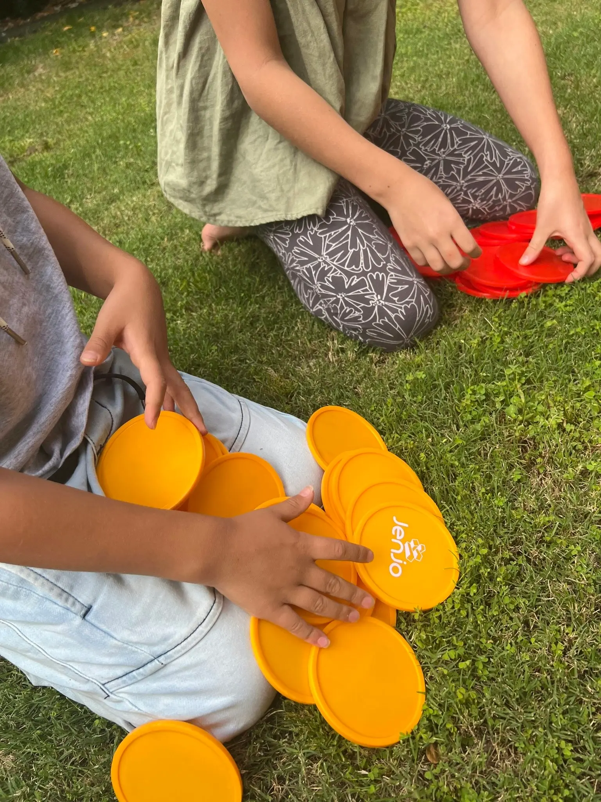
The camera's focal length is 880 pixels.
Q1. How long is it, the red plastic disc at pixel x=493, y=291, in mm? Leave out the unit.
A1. 102

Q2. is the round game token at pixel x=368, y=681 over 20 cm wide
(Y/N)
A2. N

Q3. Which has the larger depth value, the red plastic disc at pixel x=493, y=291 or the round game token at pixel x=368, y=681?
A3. red plastic disc

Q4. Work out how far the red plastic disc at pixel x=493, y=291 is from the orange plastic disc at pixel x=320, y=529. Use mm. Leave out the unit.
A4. 407

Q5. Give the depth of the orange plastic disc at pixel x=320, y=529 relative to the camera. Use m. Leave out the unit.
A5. 0.869

